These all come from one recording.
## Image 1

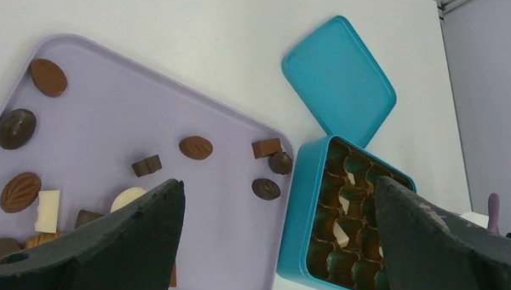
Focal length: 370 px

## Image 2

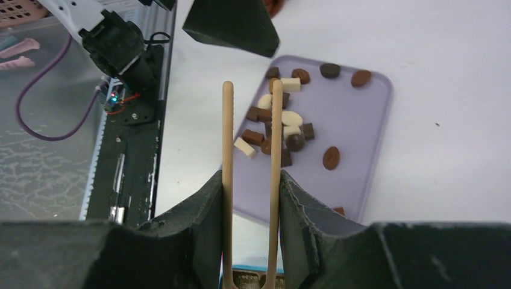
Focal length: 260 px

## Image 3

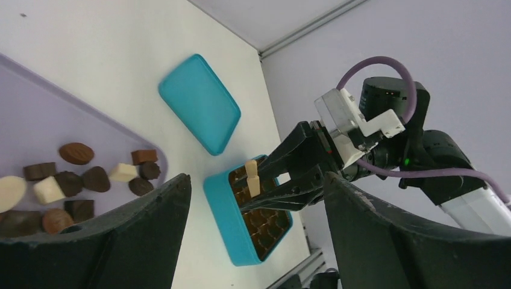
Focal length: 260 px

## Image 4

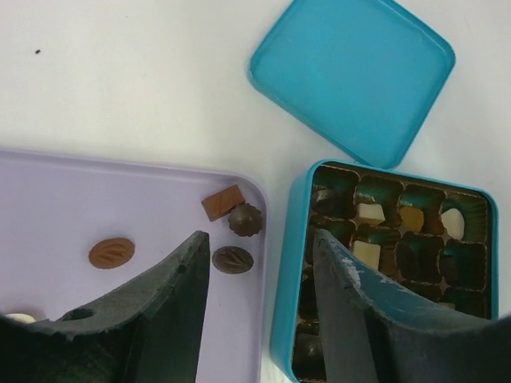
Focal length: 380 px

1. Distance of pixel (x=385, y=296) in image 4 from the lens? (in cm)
approx. 8.3 centimeters
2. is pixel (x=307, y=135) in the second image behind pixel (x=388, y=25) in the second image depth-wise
nope
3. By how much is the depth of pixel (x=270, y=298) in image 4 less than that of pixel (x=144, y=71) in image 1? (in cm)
5.9 centimeters
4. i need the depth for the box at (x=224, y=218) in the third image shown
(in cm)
approx. 47.7 centimeters
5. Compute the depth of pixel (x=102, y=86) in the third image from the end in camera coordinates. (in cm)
approx. 54.4 centimeters
